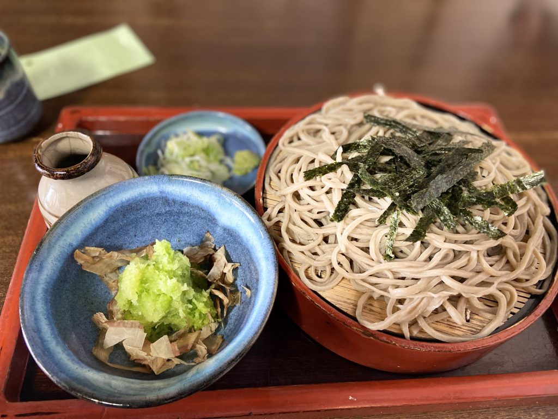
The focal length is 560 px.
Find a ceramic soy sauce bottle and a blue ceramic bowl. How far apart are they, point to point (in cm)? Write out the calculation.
Ceramic soy sauce bottle: pixel (73, 171), depth ~ 33.6 cm
Blue ceramic bowl: pixel (86, 294), depth ~ 34.4 cm
Gap across the image ~ 7.5 cm
Depth gap = 34.4 - 33.6 = 0.8 cm
Distance = sqrt(gap across the image**2 + depth gap**2) = sqrt(7.5**2 + 0.8**2) = 7.5 cm
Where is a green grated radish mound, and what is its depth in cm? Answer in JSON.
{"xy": [163, 294], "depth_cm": 33.1}
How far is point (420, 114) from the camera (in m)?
0.44
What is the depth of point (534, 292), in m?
0.35
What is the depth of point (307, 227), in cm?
36.3
